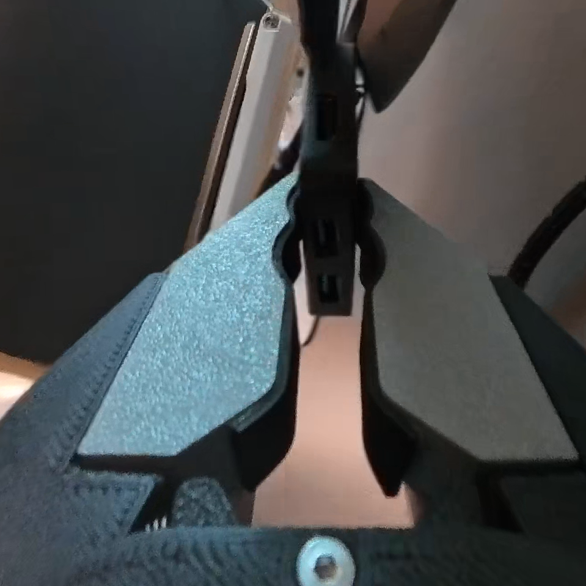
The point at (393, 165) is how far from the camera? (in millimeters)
295mm from the camera.
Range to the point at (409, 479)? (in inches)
Approximately 3in.
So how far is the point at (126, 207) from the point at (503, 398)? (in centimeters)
It's about 31cm.
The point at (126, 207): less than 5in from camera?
no
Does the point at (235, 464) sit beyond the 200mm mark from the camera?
no
